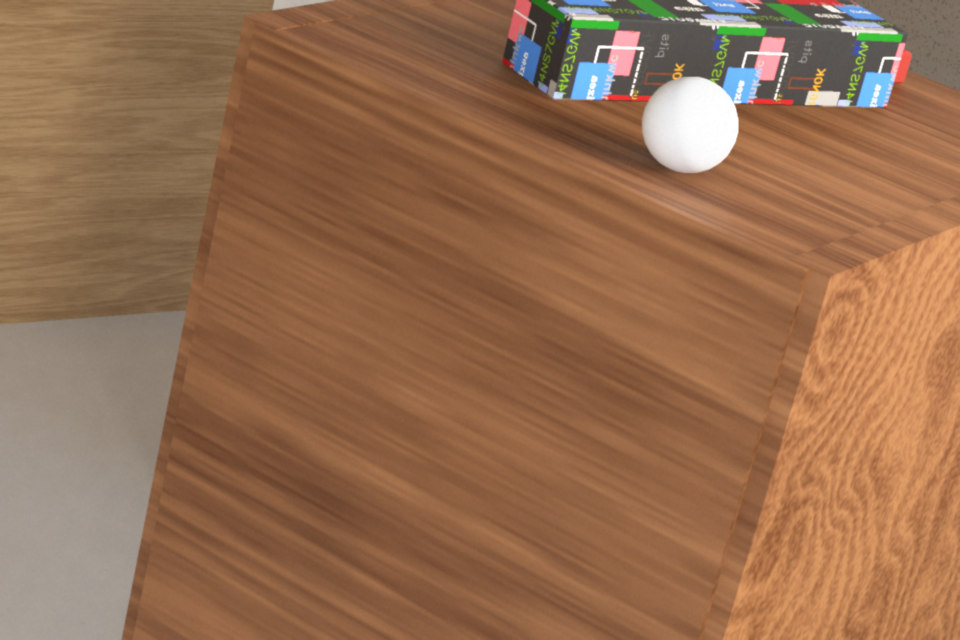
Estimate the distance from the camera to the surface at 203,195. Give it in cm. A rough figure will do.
430
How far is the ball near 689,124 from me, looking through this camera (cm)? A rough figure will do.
105
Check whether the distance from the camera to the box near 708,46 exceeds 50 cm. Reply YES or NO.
YES
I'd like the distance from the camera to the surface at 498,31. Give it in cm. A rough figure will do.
120
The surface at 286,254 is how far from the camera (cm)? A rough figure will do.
114
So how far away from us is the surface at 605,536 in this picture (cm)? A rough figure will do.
107
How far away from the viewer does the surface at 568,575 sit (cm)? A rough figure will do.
109
